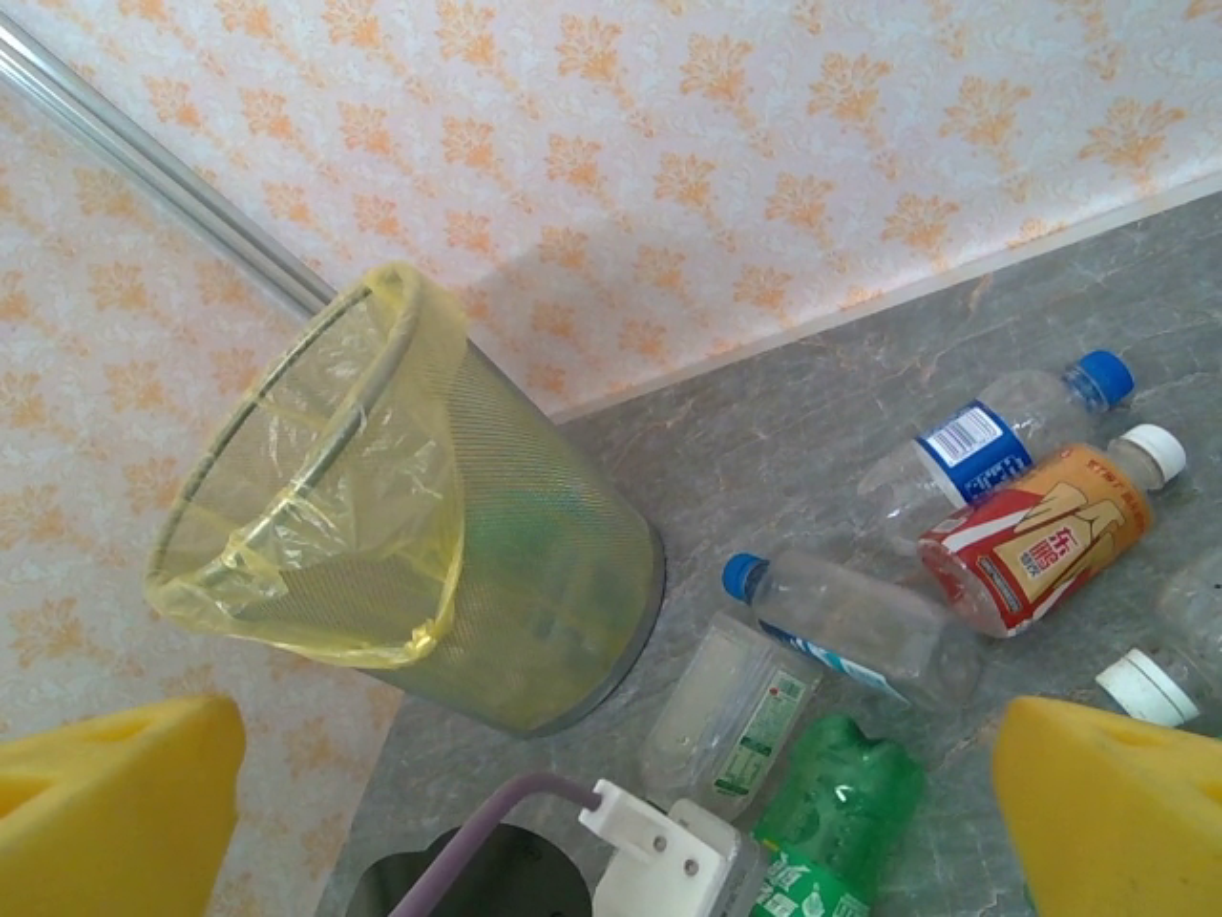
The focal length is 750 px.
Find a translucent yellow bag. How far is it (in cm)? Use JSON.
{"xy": [325, 491], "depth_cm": 38.0}
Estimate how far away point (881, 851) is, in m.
0.35
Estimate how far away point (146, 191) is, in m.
0.72
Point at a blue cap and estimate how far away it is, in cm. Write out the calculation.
Position in the image: (1104, 367)
Edges: (1092, 352), (1123, 395)
Size in the image = sqrt((1123 - 1092)**2 + (395 - 352)**2) = 53 px
Actual size ~ 2.9 cm
Depth = focal length * actual size / size in the image = 750 * 2.9 / 53 = 41.0 cm
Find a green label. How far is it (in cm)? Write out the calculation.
Position in the image: (774, 715)
Edges: (729, 793), (794, 679)
Size in the image = sqrt((794 - 729)**2 + (793 - 679)**2) = 131 px
Actual size ~ 7.1 cm
Depth = focal length * actual size / size in the image = 750 * 7.1 / 131 = 40.6 cm
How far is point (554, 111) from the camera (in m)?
0.59
